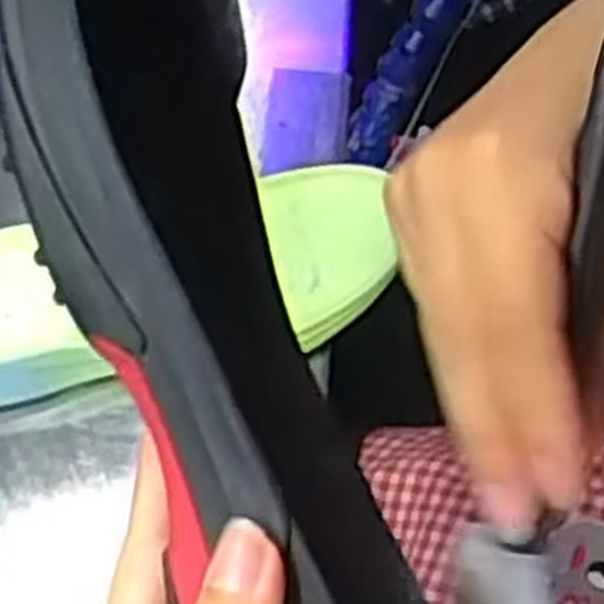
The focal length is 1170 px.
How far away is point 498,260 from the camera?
25.3 cm

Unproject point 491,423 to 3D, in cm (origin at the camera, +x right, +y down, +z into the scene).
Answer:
(4.3, 2.8, 26.3)

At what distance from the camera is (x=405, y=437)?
67.3 cm

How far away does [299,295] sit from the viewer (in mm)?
651

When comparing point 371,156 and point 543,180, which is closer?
point 543,180

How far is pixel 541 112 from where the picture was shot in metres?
0.266

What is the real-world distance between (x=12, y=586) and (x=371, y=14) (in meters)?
0.857

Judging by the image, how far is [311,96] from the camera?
0.726 m

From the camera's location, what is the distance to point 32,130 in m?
0.273

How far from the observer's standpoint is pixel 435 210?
10.52 inches

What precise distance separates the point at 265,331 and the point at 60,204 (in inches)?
3.41

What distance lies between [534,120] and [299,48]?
0.503 meters

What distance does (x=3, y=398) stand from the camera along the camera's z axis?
62.0 cm

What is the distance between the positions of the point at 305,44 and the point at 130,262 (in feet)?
1.667

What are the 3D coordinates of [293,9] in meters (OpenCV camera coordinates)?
(-0.005, -0.188, 0.767)

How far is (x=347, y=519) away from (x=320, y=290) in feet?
1.104

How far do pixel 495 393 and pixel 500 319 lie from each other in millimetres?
18

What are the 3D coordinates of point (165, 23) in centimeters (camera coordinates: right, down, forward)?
(-4.0, -8.1, 35.0)

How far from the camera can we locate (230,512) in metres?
0.259
